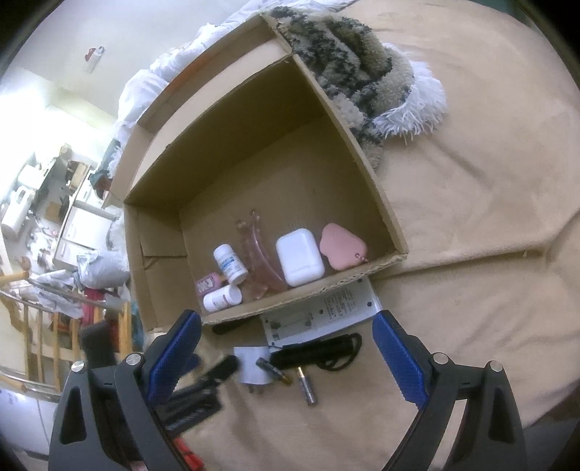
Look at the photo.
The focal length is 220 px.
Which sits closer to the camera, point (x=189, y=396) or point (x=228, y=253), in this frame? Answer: point (x=189, y=396)
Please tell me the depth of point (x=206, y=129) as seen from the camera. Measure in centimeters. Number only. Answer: 19.1
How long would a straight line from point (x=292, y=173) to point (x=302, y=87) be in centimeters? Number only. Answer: 9.9
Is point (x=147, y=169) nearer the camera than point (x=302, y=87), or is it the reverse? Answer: point (x=302, y=87)
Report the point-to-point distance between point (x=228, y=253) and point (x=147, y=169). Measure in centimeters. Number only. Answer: 14.5
